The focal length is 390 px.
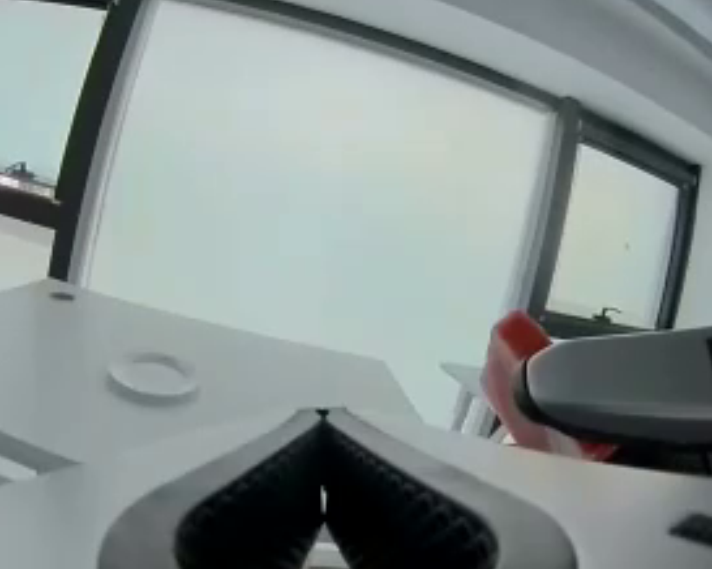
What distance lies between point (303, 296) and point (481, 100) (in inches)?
33.90

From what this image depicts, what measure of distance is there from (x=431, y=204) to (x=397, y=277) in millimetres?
259

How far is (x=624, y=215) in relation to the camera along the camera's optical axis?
1380 mm

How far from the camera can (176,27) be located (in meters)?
0.964

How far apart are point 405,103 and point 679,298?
136.8cm

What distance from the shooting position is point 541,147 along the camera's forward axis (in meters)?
1.252

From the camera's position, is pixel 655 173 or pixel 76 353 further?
pixel 655 173

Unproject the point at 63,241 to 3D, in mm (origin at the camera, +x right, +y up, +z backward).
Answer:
(-884, 103, -1011)

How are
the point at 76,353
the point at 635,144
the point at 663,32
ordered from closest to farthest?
the point at 76,353
the point at 663,32
the point at 635,144

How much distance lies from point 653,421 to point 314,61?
1219mm

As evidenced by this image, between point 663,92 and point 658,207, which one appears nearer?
point 663,92

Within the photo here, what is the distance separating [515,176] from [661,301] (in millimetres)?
890

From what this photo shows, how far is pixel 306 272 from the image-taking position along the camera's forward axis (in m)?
1.214

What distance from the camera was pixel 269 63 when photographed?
3.422 ft

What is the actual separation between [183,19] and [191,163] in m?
0.461

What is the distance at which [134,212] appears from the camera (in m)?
1.081

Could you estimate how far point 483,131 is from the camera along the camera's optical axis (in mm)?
1206

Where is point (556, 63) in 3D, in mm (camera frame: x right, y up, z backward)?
(591, 608, -958)

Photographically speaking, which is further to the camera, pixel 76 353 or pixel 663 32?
pixel 663 32

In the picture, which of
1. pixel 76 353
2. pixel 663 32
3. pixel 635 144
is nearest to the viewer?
pixel 76 353

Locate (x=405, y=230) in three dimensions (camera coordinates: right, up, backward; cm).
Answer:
(15.9, 16.8, -124.0)

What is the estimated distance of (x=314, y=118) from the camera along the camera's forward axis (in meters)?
1.107

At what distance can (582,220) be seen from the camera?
1.349 m
